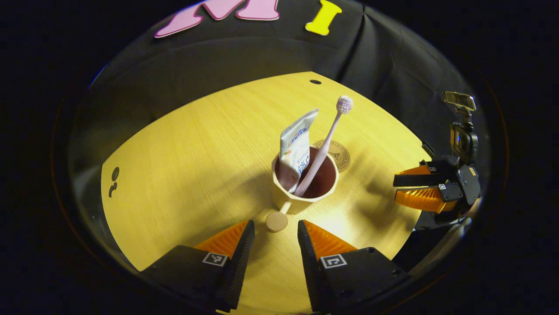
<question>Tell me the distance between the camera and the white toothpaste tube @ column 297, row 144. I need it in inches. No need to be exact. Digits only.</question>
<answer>5</answer>
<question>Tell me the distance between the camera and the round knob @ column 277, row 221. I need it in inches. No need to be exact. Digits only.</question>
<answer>5</answer>
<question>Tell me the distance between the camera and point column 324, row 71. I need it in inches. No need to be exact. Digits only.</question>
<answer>23</answer>
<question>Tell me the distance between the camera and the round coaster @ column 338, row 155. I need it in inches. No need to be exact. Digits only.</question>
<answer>11</answer>
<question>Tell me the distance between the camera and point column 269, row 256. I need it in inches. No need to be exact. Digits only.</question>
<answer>7</answer>
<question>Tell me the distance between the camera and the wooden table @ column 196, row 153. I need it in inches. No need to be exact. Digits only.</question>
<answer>10</answer>
